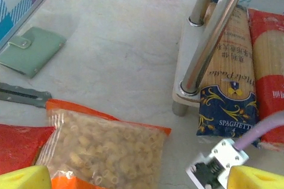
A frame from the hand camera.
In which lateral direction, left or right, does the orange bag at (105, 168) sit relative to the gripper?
left
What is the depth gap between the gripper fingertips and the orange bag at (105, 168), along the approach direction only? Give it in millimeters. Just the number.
140
